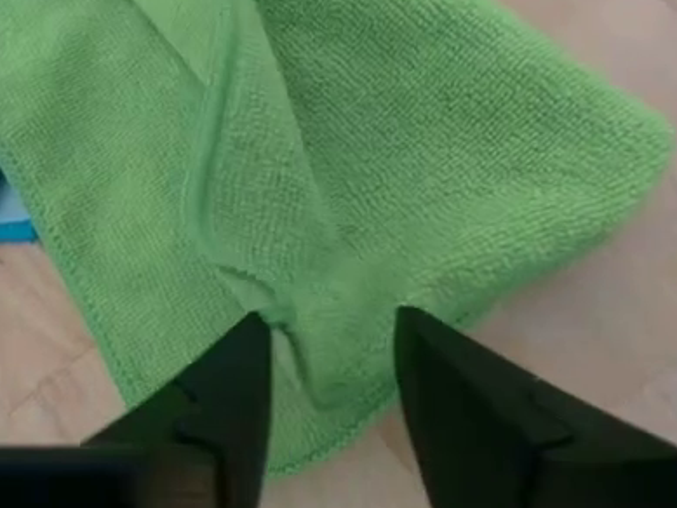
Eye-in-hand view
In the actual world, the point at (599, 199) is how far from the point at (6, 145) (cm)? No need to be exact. 17 cm.
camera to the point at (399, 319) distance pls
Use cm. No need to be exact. 11 cm.
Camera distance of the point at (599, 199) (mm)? 136 mm.
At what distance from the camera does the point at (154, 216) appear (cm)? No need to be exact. 17 cm.
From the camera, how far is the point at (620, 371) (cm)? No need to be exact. 15 cm.
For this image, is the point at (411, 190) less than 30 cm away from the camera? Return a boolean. True
